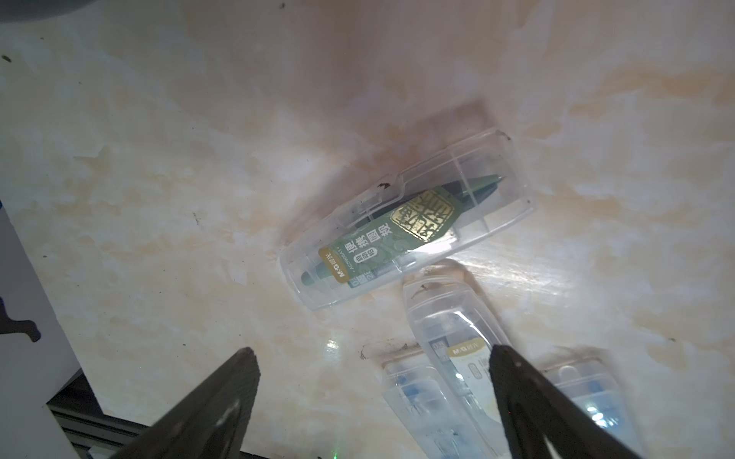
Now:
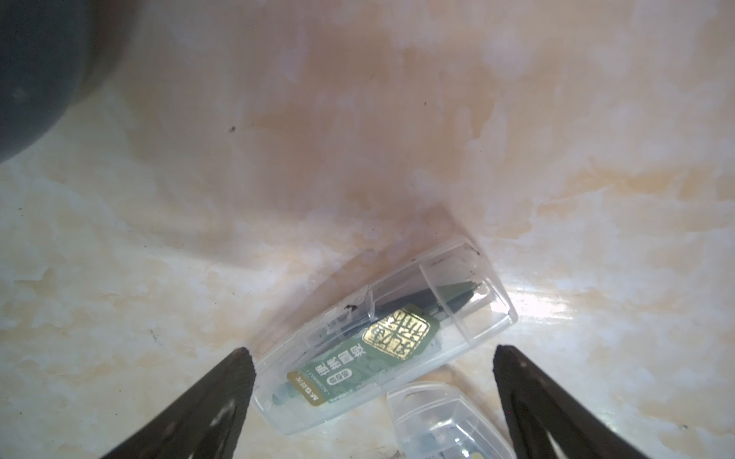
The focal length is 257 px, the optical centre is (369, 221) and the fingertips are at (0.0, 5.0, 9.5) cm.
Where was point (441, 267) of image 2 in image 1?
[471, 158]
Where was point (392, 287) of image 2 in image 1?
[423, 170]
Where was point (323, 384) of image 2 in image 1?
[350, 262]
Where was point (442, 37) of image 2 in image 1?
out of view
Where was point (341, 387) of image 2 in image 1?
[366, 265]
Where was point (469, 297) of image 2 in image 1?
[493, 189]
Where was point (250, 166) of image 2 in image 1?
[296, 50]
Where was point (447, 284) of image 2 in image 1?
[473, 177]
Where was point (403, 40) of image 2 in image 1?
out of view
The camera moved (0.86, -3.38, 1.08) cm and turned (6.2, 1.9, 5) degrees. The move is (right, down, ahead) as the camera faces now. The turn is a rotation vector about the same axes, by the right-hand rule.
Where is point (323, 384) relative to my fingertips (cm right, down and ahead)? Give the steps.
Match in image 1: (350, 262)
Lens distortion: small
With the camera's turn undone = (350, 262) rotated by (-6.2, -1.9, -5) degrees = (346, 293)
Disparity in y = 293 - 384 = -91 px
Pixels from centre = 293 - 221 = 72 px
Depth = (focal length * move down - pixels from centre * move ahead) / disparity = (257 * (-3.38) - 72 * 1.08) / (-91) = (-868.66 - 77.76) / (-91) = -946.42 / (-91) = 10.4 cm
Right of the camera ~ -1.9 cm
Down from the camera ~ 6.2 cm
Offset = (right, down, depth) - fingertips = (-1.9, 6.2, 10.4) - (0.0, 5.0, 9.5) = (-1.9, 1.2, 0.9) cm
Between the fingers? maybe
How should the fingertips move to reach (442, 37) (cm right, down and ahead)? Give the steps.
Match in image 1: out of view, so can't triangulate
Estimated depth ~ 8.8 cm
Right of the camera ~ 2.5 cm
Down from the camera ~ -5.9 cm
Offset = (right, down, depth) - fingertips = (2.5, -5.9, 8.8) - (0.0, 5.0, 9.5) = (2.5, -10.9, -0.7) cm
Between the fingers? no
